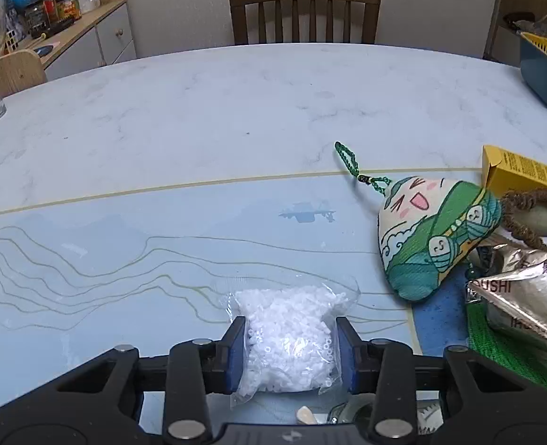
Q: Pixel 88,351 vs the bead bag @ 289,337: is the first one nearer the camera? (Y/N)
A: N
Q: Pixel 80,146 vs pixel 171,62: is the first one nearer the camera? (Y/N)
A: Y
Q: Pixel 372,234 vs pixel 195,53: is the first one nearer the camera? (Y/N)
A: Y
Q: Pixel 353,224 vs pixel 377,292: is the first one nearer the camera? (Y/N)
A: N
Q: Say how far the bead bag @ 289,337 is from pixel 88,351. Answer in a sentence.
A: Measured in 3D, the distance from the bead bag @ 289,337 to pixel 88,351 is 12.0 centimetres.
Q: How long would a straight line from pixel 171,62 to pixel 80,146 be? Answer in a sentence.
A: As the crow flies, pixel 171,62 to pixel 80,146 is 20.5 centimetres.
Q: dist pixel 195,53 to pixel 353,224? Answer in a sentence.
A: The straight-line distance between pixel 195,53 and pixel 353,224 is 38.2 centimetres.
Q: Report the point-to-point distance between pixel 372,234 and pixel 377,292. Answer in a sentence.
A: The vector from pixel 372,234 to pixel 377,292 has a length of 4.5 centimetres.
